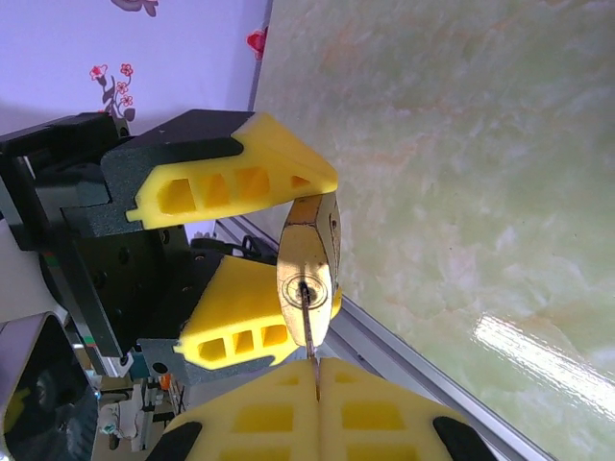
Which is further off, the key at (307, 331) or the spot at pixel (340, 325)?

spot at pixel (340, 325)

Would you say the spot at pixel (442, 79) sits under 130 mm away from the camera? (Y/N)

N

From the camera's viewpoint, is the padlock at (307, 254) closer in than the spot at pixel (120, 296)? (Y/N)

Y

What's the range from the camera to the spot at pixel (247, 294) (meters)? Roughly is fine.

0.15

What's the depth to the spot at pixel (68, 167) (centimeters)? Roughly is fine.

11

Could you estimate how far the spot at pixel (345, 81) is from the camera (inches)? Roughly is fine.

17

